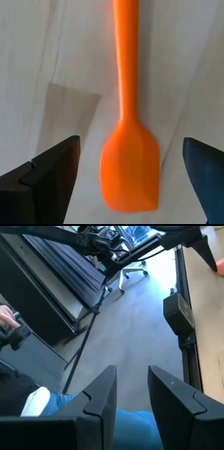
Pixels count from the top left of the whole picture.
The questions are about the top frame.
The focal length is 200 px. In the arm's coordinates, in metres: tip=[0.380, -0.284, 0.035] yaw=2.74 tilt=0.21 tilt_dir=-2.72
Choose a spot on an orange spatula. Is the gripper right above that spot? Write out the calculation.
Orange spatula: pixel (128, 163)
Spot straight below the gripper: (125, 140)
Offset right in the image ≈ 0.002 m
Offset up in the image ≈ -0.015 m
Image right, in the arm's axes = (cos(yaw), sin(yaw)) = (cos(2.74), sin(2.74)) = (-0.920, 0.391)
Image up, in the arm's axes = (-sin(yaw), cos(yaw)) = (-0.391, -0.920)
Move = offset right × image right + offset up × image up = 0.002 × (-0.920, 0.391) + (-0.015) × (-0.391, -0.920) = (0.004, 0.015) m
Goal = tip + move = (0.380, -0.284) + (0.004, 0.015) = (0.384, -0.269) m
Distance to move = √(0.004² + 0.015²) = 0.016 m
Lined up (within 0.02 m)? 0.016 < 0.02, so yes
